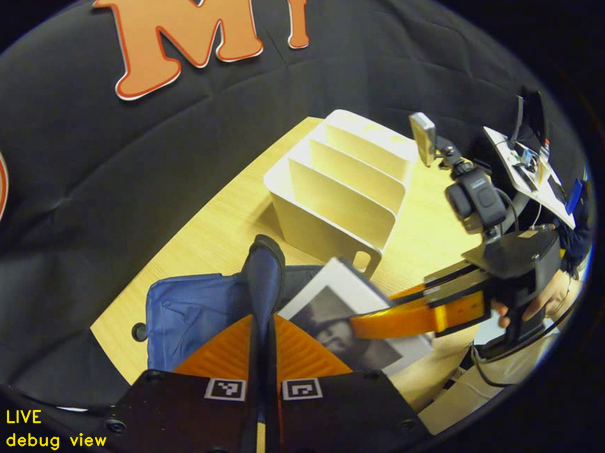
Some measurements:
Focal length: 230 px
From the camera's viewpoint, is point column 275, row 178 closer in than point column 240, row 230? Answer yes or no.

yes

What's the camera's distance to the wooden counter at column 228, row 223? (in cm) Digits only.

53.7

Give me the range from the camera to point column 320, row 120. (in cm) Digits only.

81.7

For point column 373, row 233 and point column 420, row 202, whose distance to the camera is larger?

point column 420, row 202

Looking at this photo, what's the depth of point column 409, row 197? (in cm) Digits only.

56.7

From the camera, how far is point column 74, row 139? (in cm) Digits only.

15.6

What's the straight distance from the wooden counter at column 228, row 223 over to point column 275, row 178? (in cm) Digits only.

22.2

